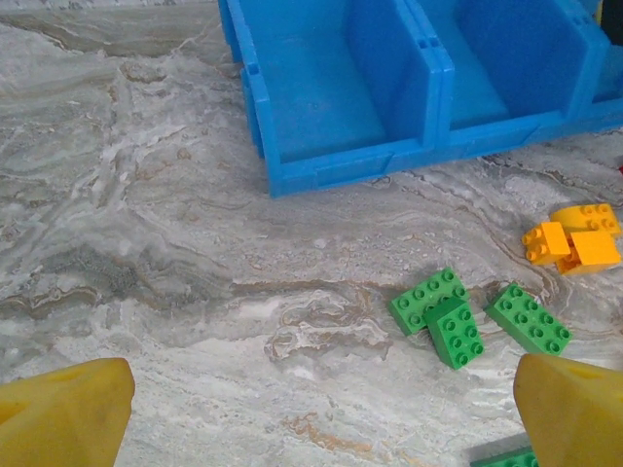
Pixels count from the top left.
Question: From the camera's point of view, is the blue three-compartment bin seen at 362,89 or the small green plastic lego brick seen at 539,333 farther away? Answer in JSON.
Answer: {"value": "blue three-compartment bin"}

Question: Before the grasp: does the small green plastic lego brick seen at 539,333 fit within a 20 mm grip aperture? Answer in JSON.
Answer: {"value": false}

